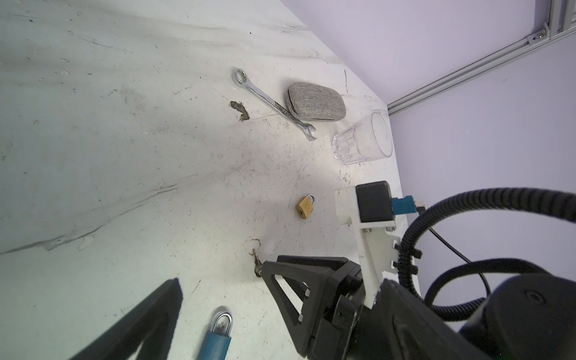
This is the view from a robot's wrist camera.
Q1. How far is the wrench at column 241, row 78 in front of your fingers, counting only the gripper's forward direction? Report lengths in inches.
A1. Around 10.1 inches forward.

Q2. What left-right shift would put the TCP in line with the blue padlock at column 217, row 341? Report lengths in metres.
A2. Roughly 0.060 metres to the left for the blue padlock at column 217, row 341.

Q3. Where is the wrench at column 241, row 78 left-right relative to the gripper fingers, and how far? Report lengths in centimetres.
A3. Close to 5.6 centimetres to the left.

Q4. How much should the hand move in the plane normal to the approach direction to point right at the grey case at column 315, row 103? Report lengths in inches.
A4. Aligning the claw with the grey case at column 315, row 103 in the gripper's frame takes 2.3 inches to the right and 1.5 inches up.

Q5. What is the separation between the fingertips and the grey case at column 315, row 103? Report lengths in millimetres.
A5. About 307 millimetres straight-line.

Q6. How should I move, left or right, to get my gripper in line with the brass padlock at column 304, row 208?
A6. Right, no doubt.

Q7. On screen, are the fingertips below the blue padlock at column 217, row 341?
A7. No.

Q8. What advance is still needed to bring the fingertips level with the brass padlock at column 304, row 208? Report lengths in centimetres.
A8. About 19.5 centimetres.

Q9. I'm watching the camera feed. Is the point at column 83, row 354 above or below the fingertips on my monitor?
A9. The point at column 83, row 354 appears below the fingertips in the shot.

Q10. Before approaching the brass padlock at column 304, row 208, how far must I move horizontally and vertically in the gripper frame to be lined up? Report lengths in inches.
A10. The sideways and vertical offset from the gripper's axis to the brass padlock at column 304, row 208 is 1.4 inches to the right and 3.5 inches down.

